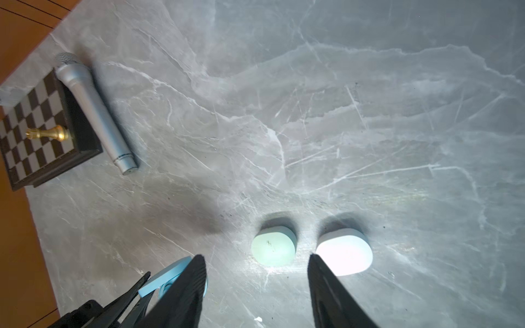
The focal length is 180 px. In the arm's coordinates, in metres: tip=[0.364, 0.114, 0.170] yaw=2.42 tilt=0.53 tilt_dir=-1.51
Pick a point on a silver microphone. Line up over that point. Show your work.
Silver microphone: at (72, 71)
Going straight down, the gripper lands at: (301, 188)
Gap right in the picture: about -0.387 m
Gap up in the picture: about 0.172 m
Picture right, in the arm's axes = (cos(yaw), sin(yaw)) = (cos(2.42), sin(2.42)) = (-0.751, 0.661)
Picture up, in the arm's axes = (-sin(yaw), cos(yaw)) = (-0.661, -0.751)
Move = gap right * picture right + gap up * picture up = -0.387 * (-0.751, 0.661) + 0.172 * (-0.661, -0.751) = (0.177, -0.385) m
Target = tip + move = (0.364, 0.114) + (0.177, -0.385) = (0.541, -0.271) m
Distance to move = sqrt(0.177^2 + (-0.385)^2) = 0.424 m
Lined up before the move (within 0.02 m)? 0.424 >= 0.02, so no
